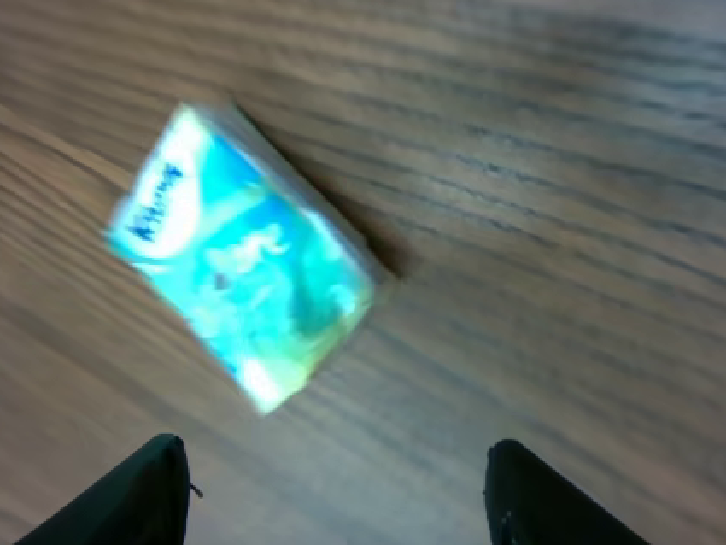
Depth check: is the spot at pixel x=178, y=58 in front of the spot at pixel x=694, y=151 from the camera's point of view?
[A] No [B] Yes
A
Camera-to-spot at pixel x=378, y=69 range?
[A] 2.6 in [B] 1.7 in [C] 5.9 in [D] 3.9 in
C
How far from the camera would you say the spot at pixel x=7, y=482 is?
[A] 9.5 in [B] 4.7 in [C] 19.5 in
A
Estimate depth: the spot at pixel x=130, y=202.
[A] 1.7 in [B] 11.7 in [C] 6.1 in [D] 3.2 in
C
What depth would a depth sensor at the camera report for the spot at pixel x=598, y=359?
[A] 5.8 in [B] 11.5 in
A
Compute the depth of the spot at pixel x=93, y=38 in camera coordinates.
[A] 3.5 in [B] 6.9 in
B
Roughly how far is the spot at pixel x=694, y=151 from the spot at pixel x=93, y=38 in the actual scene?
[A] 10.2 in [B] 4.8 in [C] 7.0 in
C
